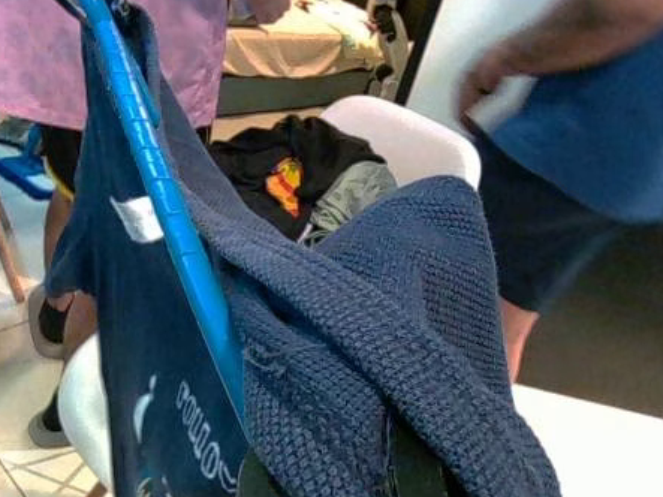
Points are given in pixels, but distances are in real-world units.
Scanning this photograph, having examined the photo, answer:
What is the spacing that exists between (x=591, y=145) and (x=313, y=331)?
72.4 centimetres

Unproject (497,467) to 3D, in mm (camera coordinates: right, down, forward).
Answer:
(19, 25, 69)

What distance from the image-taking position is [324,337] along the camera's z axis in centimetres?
7.7

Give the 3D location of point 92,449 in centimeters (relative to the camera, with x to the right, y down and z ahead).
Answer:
(-28.2, 23.8, 68.9)

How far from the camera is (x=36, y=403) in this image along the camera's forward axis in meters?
1.090

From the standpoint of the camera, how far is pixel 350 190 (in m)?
0.706

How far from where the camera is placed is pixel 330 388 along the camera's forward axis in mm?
70

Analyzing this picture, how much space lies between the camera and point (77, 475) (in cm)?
98.9

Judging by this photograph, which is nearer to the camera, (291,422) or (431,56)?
(291,422)

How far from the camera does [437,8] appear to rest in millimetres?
1215

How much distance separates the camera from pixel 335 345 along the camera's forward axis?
0.075 meters

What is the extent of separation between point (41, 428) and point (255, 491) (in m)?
1.104

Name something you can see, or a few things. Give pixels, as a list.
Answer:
- navy knitted sleeve [412, 309]

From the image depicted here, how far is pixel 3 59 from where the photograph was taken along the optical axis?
2.230ft

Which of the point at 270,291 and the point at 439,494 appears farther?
the point at 270,291

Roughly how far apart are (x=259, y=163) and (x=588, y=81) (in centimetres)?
39.3

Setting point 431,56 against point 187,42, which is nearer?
point 187,42

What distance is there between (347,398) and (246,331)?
0.022 meters
